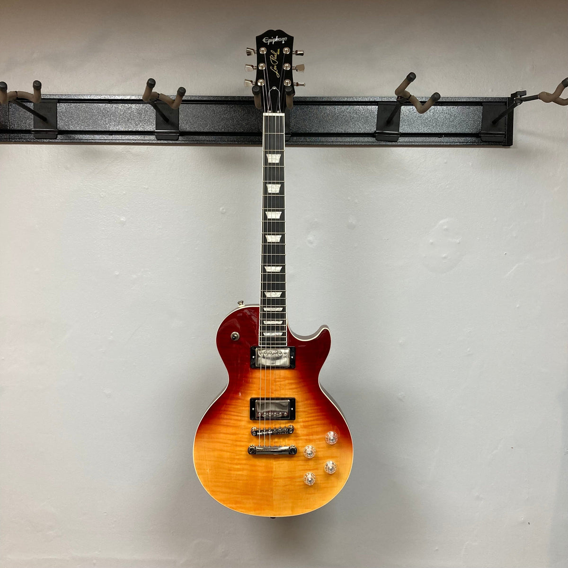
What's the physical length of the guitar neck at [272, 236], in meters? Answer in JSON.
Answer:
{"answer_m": 0.465}
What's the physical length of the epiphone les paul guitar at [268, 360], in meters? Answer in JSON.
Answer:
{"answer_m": 0.945}
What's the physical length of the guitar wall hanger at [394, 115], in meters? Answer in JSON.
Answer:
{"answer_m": 0.167}
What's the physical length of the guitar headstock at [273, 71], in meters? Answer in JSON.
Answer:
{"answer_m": 0.164}
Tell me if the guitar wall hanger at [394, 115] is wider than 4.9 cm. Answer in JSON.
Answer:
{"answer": true}
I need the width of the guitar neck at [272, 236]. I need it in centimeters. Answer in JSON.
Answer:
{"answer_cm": 4.1}
